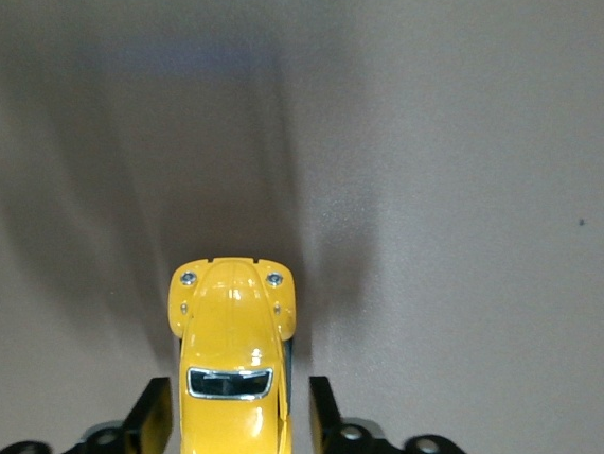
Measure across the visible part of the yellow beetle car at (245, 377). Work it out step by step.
Real size ≈ 3.7 cm
Endpoints: (180, 377), (289, 377)
Apparent size = 289 − 180 = 109 px
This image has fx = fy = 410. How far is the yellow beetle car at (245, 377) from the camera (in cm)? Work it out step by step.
Depth = focal length × real size ÷ apparent size = 410 × 3.7 ÷ 109 = 13.9 cm
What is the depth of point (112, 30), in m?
0.137
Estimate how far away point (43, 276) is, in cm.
16.0
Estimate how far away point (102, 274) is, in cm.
16.0
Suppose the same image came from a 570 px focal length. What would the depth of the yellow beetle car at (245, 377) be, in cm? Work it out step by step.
Depth = focal length × real size ÷ apparent size = 570 × 3.7 ÷ 109 = 19.3 cm
